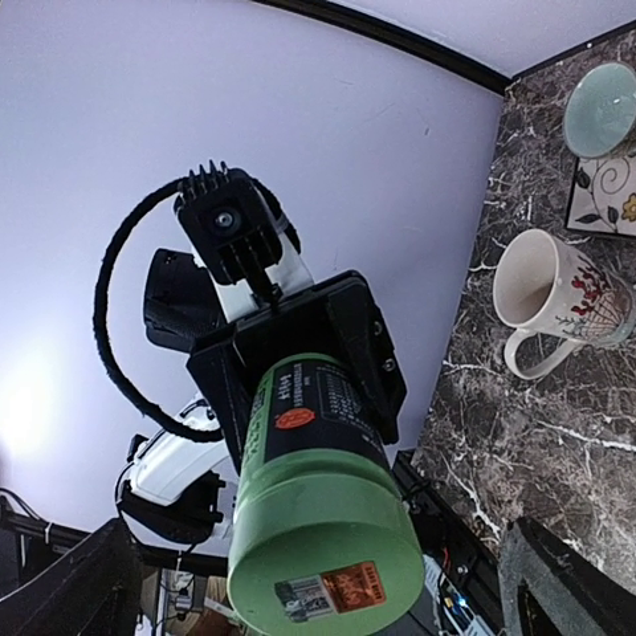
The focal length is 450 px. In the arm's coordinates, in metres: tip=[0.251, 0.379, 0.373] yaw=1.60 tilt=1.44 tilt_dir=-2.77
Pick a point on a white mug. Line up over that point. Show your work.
White mug: pixel (600, 305)
Where the gripper would land: (320, 549)
Gap right in the image ~ -0.050 m (as if seen from straight overhead; perspective puts the point's pixel right of the landing spot)
Gap up in the image ~ 0.230 m
Image right, in the arm's axes = (cos(yaw), sin(yaw)) = (cos(1.60), sin(1.60)) = (-0.029, 1.000)
Image up, in the arm's axes = (-sin(yaw), cos(yaw)) = (-1.000, -0.029)
Move = gap right * image right + gap up * image up = -0.050 * (-0.029, 1.000) + 0.230 * (-1.000, -0.029) = (-0.229, -0.057) m
New position = tip + move = (0.251, 0.379) + (-0.229, -0.057) = (0.022, 0.322) m
Length of the move = sqrt((-0.229)**2 + (-0.057)**2) = 0.236 m
Lined up before the move (within 0.02 m)? 0.236 >= 0.02, so no
